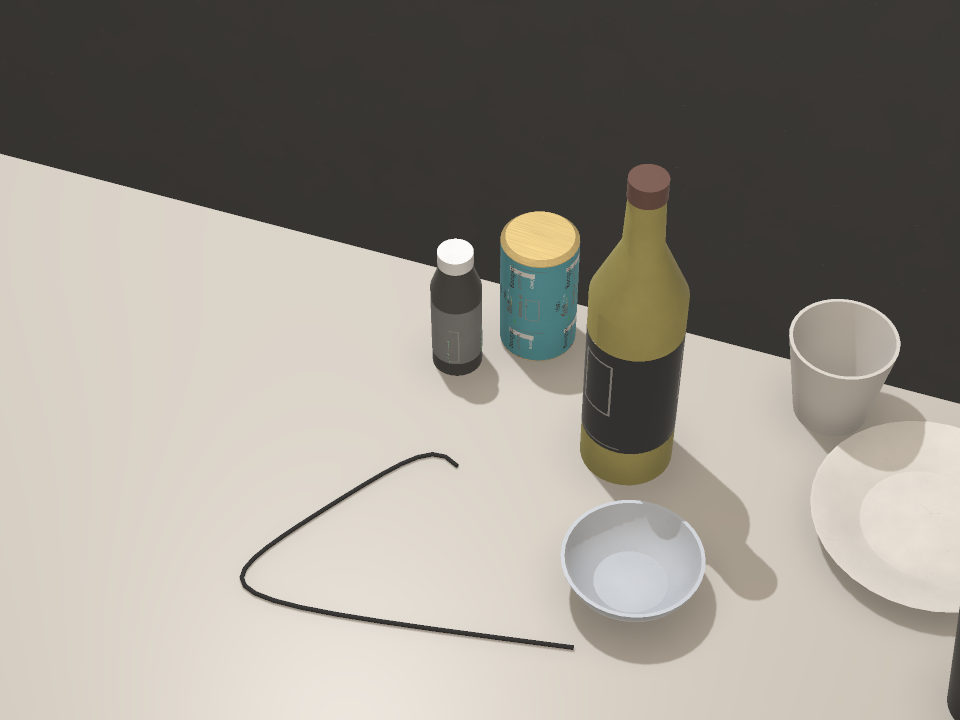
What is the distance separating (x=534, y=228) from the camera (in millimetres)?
1518

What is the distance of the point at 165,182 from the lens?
227.2 cm

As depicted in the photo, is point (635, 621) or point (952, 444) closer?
point (635, 621)

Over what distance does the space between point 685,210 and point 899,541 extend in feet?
2.093

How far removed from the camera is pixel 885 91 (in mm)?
1790

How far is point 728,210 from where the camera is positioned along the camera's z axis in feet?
6.475

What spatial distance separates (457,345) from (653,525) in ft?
0.772

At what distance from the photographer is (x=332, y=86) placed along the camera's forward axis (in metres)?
2.052

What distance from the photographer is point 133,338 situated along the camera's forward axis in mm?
1603

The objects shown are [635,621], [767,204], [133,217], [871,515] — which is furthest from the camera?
[767,204]

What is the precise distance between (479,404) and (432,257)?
0.668 meters

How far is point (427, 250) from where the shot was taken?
2.190 meters

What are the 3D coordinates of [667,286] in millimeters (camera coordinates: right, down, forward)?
(138, -54, 1346)

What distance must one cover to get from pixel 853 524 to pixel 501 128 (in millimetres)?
726

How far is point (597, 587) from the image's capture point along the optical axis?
1.418m

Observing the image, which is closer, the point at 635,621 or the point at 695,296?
the point at 635,621

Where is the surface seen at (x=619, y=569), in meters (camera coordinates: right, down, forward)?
(0.109, 0.163, 1.429)
